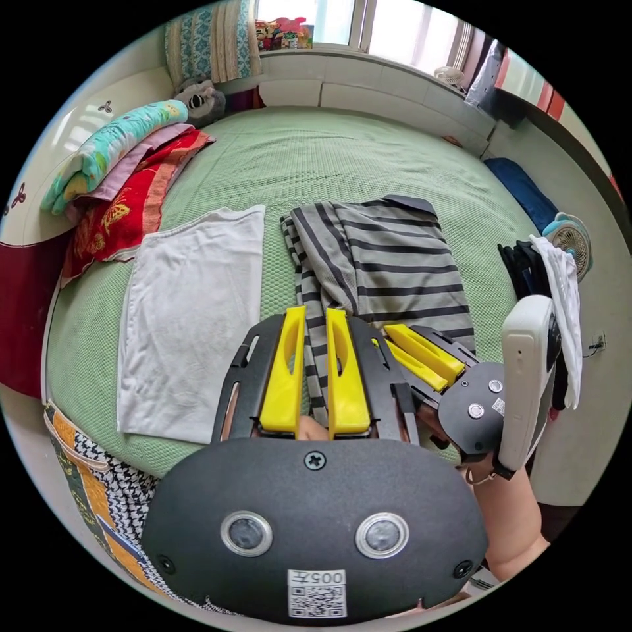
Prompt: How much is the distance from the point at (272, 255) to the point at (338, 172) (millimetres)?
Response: 318 mm

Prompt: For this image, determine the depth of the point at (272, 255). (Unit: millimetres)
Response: 301 mm

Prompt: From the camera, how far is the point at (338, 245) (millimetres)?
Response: 286 mm

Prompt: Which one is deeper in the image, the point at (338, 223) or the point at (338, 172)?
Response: the point at (338, 172)

